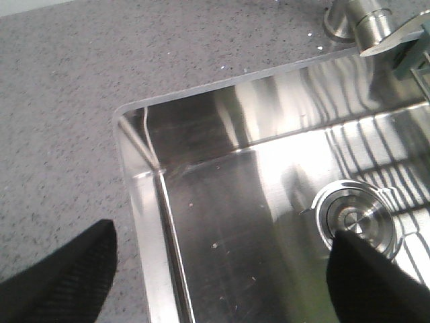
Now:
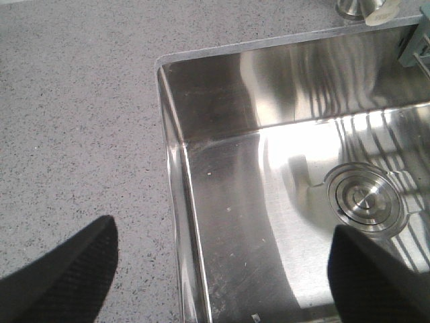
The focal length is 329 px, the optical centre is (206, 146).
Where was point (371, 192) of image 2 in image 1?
[363, 213]
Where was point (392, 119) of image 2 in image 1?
[383, 125]
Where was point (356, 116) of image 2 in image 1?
[346, 125]
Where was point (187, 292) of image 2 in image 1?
out of view
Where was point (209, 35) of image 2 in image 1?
[174, 72]
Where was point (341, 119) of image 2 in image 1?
[331, 129]
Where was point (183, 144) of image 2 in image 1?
[160, 171]
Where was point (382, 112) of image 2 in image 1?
[373, 118]
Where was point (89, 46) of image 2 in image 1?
[32, 98]
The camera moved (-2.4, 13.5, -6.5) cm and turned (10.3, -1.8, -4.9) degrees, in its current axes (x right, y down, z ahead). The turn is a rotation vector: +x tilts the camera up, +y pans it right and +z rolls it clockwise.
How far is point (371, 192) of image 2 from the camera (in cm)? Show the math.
In image 1: (363, 213)
Lens distortion: small
Without the rotation = (363, 213) rotated by (-10.3, 1.8, 4.9) degrees = (376, 294)
Parallax in y = 294 − 192 = 102 px
Pixels from centre = 294 − 146 = 148 px
Depth = (focal length × move down − pixels from centre × move ahead) ÷ parallax = (329 × 13.5 − 148 × (-6.5)) ÷ 102 = (4441.5 − (-962)) ÷ 102 = 5403.5 ÷ 102 = 53.0 cm
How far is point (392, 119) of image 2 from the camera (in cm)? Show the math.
In image 1: (383, 125)
Lens distortion: small
Without the rotation = (383, 125) rotated by (-10.3, 1.8, 4.9) degrees = (397, 201)
Parallax in y = 201 − 119 = 82 px
Pixels from centre = 201 − 146 = 55 px
Depth = (focal length × move down − pixels from centre × move ahead) ÷ parallax = (329 × 13.5 − 55 × (-6.5)) ÷ 82 = (4441.5 − (-357.5)) ÷ 82 = 4799 ÷ 82 = 58.5 cm
